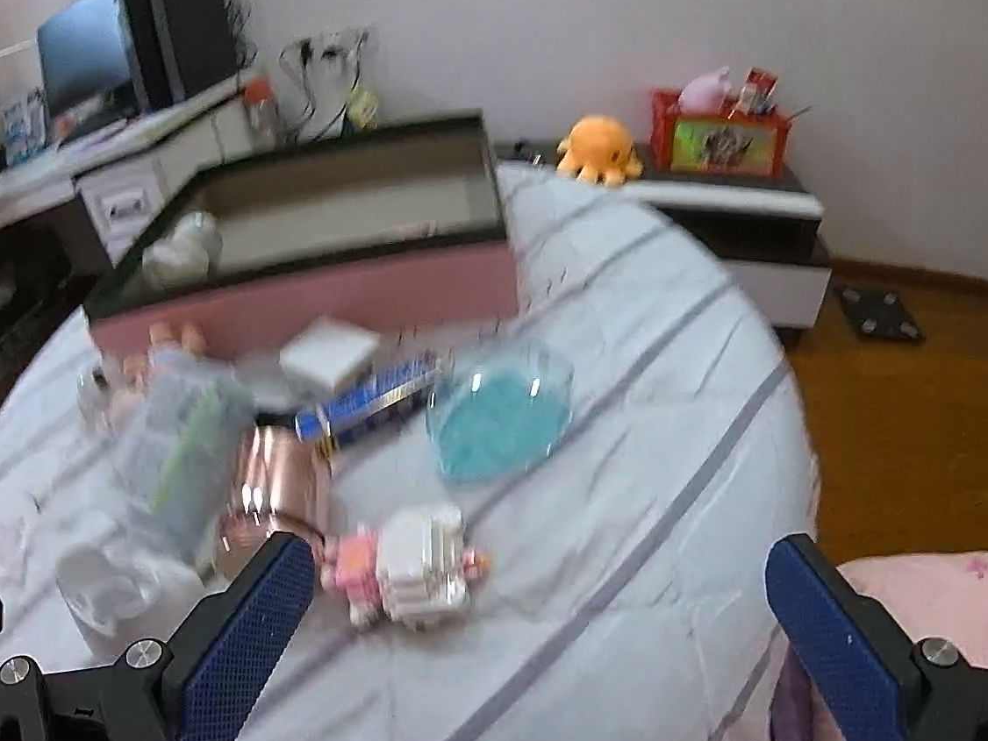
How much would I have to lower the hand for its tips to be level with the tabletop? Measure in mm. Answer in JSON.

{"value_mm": 69}

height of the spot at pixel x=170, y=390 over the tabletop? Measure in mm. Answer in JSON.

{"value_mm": 38}

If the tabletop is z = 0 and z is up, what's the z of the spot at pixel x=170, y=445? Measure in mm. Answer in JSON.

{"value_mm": 32}

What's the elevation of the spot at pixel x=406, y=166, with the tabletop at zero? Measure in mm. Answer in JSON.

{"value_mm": 16}

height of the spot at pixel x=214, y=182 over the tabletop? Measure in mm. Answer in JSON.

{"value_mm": 39}

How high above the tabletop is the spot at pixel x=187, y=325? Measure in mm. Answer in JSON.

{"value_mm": 27}

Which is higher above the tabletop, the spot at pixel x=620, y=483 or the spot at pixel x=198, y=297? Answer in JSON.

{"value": "spot at pixel x=198, y=297"}

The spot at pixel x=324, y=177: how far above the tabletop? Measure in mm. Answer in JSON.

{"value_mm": 18}

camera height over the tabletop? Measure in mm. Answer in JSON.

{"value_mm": 185}

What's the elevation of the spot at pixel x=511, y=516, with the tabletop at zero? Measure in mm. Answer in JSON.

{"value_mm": 0}

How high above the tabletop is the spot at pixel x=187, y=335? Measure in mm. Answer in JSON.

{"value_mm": 27}

